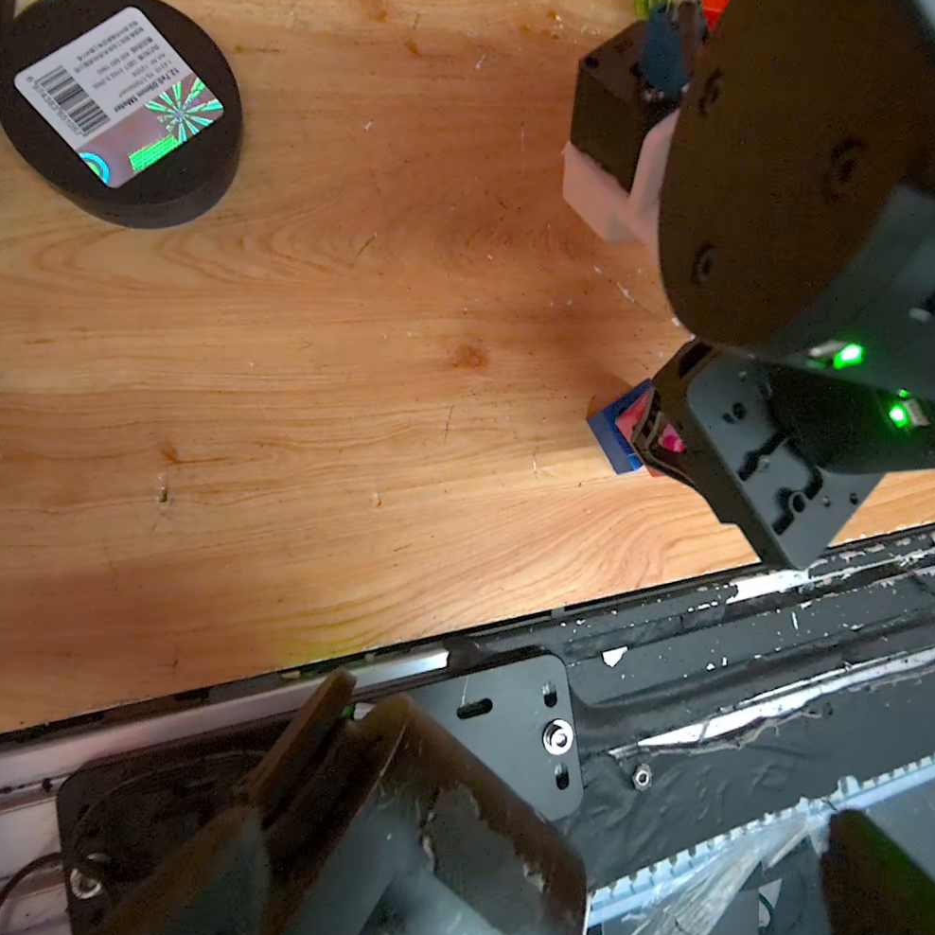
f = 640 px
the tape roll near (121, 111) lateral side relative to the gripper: left
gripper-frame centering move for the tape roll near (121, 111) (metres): left 0.157, up 0.097
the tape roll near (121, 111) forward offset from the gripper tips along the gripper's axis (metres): 0.211
